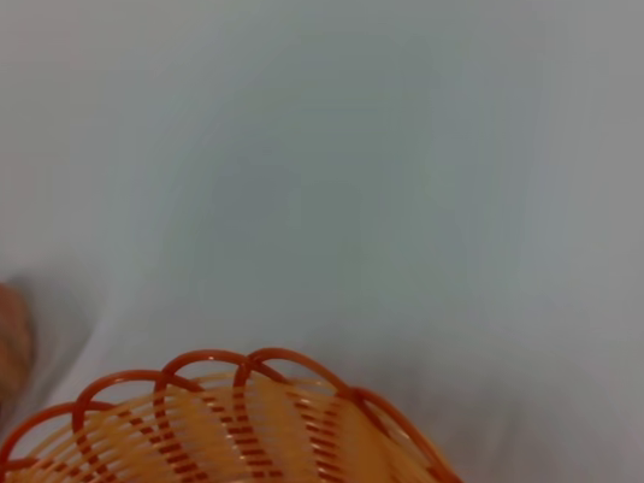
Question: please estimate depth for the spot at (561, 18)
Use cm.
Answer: 29.2

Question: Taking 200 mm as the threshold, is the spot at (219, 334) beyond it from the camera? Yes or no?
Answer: Yes.

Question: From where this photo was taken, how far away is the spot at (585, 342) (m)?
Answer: 0.238

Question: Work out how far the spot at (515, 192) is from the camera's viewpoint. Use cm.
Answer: 26.8

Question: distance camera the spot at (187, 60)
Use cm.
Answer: 35.5

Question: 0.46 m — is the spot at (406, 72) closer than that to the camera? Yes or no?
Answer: Yes.

